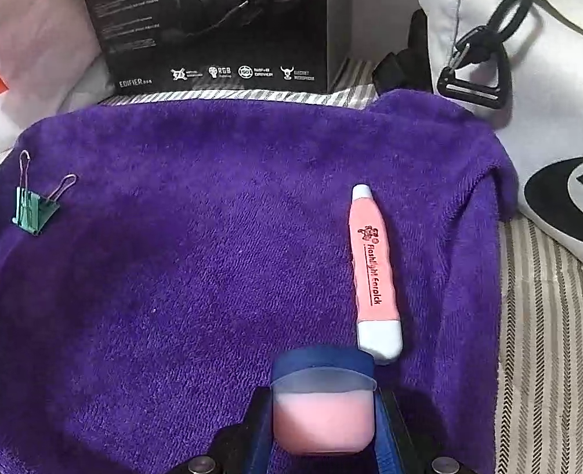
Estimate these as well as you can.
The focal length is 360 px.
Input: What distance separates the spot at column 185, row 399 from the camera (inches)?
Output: It's 4.9 in away.
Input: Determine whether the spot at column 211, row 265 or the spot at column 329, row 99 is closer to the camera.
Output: The nearer one is the spot at column 211, row 265.
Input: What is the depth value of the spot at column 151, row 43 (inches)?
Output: 10.2 in or so.
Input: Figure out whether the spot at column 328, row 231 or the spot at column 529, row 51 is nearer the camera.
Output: The nearer one is the spot at column 529, row 51.
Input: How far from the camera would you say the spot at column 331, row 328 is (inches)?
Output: It's about 5.4 in away.
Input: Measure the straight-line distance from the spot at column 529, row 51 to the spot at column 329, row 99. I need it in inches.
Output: Approximately 6.6 in.
